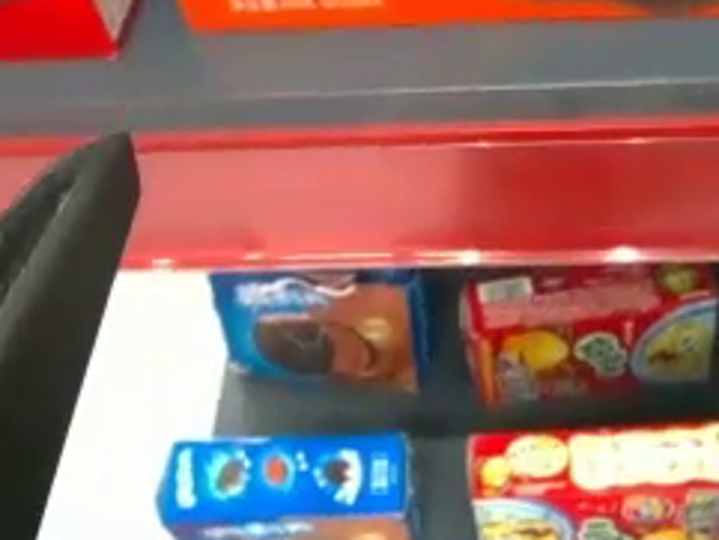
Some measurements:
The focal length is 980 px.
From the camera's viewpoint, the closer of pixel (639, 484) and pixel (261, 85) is pixel (261, 85).
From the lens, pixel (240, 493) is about 51.6 centimetres away.
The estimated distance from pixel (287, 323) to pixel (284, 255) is 35.0 centimetres.
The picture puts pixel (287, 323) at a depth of 60.5 centimetres.
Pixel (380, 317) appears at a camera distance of 58.5 centimetres.
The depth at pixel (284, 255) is 25.8 centimetres.
